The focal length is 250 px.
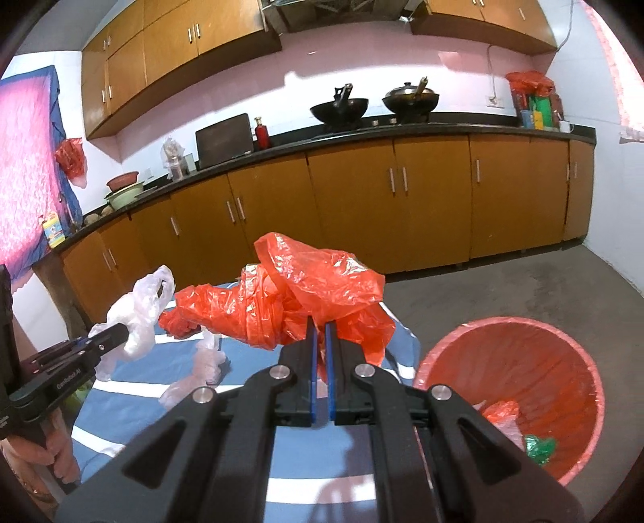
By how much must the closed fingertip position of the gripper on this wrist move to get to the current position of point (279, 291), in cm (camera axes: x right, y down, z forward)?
(-2.3, -2.1, 0.5)

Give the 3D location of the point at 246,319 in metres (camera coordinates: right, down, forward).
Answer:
(-0.043, 0.033, 0.136)

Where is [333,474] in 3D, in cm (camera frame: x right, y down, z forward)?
(1.2, 20.0, 16.9)

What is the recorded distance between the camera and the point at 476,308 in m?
0.940

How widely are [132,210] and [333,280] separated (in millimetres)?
1573

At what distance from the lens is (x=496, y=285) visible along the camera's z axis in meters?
1.018

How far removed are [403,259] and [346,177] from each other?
48.8 centimetres

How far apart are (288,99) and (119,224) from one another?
1.301 m

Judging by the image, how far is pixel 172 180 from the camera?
1.428 m

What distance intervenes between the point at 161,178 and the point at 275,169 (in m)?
1.249

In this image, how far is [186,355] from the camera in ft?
1.163

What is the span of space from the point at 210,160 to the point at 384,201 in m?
1.191

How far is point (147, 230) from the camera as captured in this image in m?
1.208

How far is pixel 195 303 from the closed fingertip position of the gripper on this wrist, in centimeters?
8.0

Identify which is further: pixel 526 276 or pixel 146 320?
pixel 526 276

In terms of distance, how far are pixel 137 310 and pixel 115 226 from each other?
53.56 inches

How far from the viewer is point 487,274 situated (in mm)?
1102

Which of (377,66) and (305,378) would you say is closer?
(305,378)

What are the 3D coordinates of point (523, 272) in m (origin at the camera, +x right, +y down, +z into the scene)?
(1.118, 0.053, 1.023)

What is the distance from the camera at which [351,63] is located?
1180 millimetres

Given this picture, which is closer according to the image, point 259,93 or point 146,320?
point 146,320

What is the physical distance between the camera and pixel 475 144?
0.876 m

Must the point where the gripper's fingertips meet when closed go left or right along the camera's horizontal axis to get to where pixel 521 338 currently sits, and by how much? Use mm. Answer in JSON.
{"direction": "right", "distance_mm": 304}

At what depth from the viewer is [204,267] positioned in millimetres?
1288

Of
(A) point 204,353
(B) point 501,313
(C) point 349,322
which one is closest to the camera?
(C) point 349,322

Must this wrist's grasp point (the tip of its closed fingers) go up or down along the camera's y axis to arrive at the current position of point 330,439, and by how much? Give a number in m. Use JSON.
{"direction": "down", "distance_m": 0.145}

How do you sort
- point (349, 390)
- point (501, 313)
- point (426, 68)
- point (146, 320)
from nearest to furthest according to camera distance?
point (349, 390) < point (146, 320) < point (501, 313) < point (426, 68)
